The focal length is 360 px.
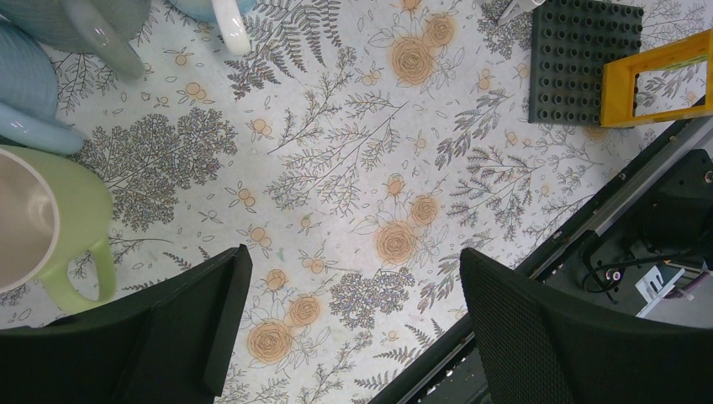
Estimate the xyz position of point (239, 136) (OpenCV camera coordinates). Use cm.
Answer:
(-10.2, -5.9, 30.8)

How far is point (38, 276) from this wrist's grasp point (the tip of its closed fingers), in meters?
0.184

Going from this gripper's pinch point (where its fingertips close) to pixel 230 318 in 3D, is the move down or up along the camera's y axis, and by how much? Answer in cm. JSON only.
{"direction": "down", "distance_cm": 2.1}

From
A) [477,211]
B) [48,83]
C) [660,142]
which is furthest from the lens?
[660,142]

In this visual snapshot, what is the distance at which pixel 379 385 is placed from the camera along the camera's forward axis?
35.5 cm

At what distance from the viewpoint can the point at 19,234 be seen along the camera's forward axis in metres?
0.276

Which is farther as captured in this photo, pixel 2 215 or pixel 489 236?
pixel 489 236

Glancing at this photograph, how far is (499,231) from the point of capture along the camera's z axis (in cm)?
37.3

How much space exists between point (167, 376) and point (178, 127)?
0.846 feet

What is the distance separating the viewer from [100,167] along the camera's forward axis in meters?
0.286

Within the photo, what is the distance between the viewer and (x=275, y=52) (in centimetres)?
31.0

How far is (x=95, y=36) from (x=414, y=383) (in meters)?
0.388

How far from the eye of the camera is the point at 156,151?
294 millimetres

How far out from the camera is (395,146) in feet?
1.118

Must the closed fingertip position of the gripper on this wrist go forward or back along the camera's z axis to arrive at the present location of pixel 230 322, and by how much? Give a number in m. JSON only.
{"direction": "back", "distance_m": 0.023}

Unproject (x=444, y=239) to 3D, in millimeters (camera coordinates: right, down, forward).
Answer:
(85, 33, 359)

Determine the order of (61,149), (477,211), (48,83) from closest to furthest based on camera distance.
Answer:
1. (61,149)
2. (48,83)
3. (477,211)

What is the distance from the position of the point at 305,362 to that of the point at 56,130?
0.264m

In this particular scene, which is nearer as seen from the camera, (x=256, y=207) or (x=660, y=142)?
(x=256, y=207)

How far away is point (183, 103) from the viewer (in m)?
0.296

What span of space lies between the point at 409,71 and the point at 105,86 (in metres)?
0.256

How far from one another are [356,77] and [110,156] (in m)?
0.215

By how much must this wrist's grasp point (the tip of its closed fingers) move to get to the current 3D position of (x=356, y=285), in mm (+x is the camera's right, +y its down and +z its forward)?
(0, 57, 193)

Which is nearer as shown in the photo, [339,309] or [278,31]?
[278,31]

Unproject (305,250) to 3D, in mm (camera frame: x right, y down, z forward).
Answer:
(-48, 40, 328)

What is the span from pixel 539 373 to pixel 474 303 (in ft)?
0.151

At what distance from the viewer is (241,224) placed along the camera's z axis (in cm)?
31.4
